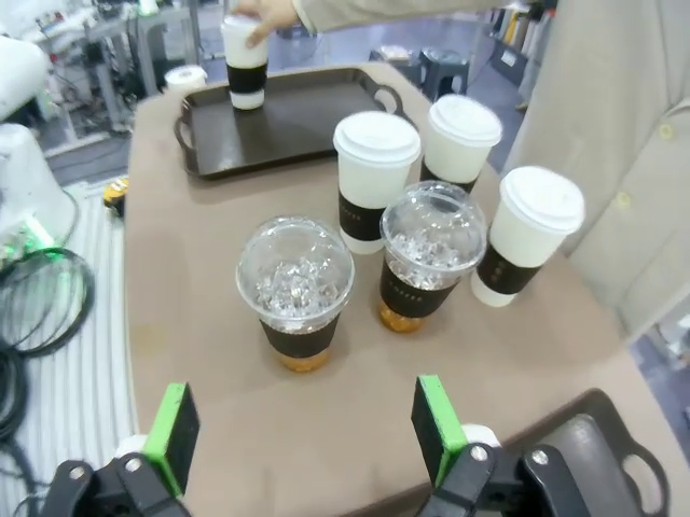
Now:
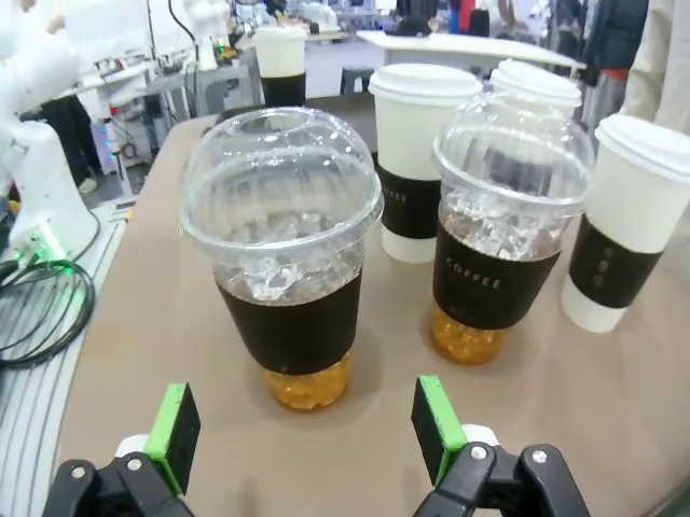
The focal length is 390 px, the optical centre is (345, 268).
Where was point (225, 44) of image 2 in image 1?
out of view
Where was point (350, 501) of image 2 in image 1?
[339, 426]
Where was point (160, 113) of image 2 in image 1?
[101, 59]
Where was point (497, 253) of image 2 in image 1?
[420, 285]
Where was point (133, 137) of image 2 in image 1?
[73, 82]
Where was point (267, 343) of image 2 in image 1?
[288, 346]
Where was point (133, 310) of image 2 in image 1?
[160, 308]
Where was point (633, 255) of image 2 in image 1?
[519, 268]
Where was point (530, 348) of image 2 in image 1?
[446, 320]
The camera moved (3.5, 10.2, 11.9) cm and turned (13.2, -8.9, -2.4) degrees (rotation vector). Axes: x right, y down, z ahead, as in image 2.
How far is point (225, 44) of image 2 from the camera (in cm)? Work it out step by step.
Match in image 1: out of view, so can't triangulate
Estimated depth: about 229.6 cm
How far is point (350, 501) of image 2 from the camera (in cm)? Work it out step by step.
Match in image 1: (339, 426)
Lens distortion: too large to triangulate
Estimated depth: about 19.5 cm
